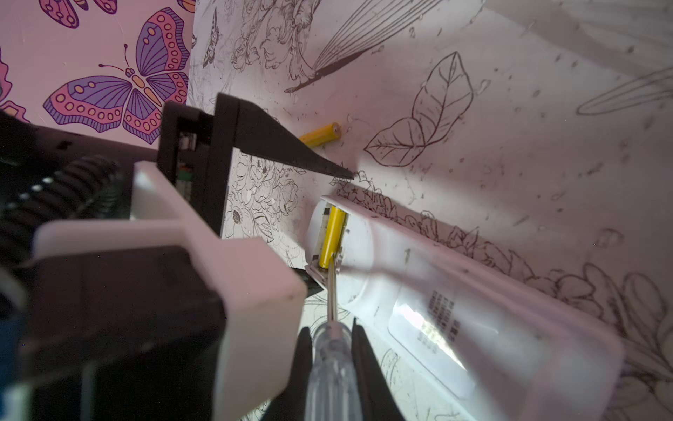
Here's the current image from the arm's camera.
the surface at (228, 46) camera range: 331 millimetres.
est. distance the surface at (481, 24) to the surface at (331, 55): 104 millimetres.
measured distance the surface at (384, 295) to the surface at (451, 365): 38 millimetres.
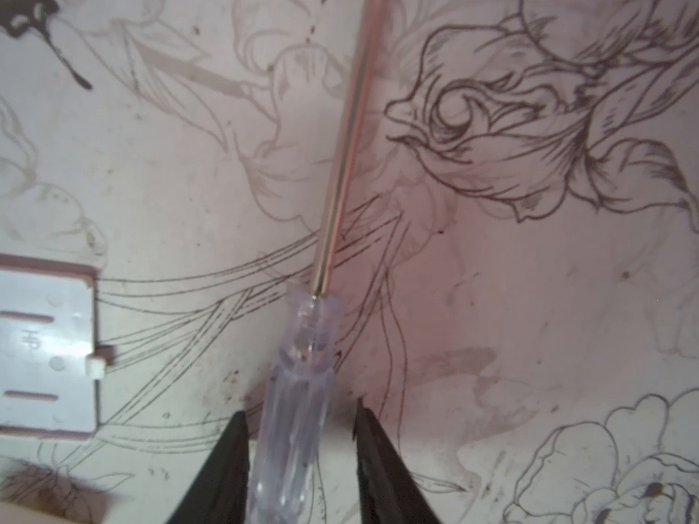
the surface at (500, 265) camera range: 97 millimetres.
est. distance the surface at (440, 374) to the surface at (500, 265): 35 millimetres.
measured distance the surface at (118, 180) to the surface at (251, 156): 33 millimetres.
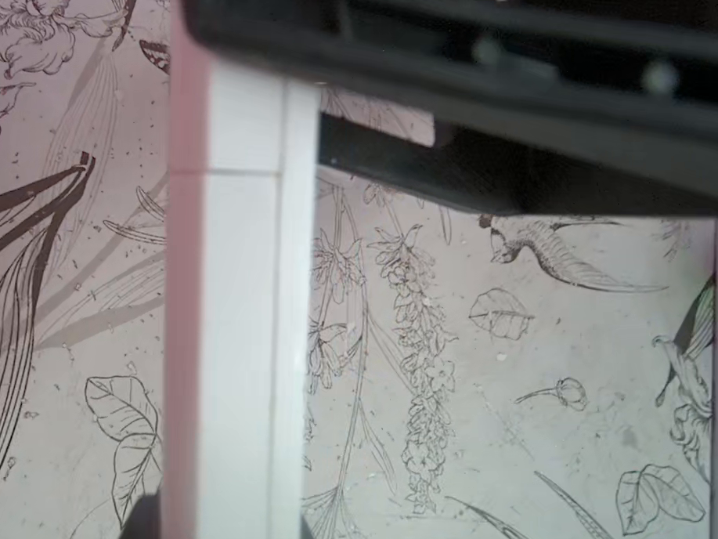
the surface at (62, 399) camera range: 236 millimetres.
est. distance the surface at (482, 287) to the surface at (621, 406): 109 millimetres.
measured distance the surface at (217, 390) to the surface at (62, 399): 223 millimetres.
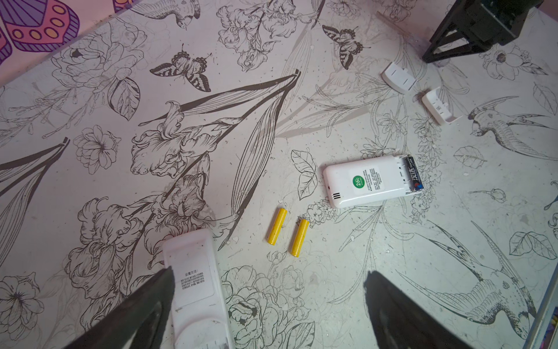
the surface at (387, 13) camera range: 361 millimetres.
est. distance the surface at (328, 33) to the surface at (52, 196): 461 millimetres.
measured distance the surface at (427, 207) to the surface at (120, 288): 397 millimetres.
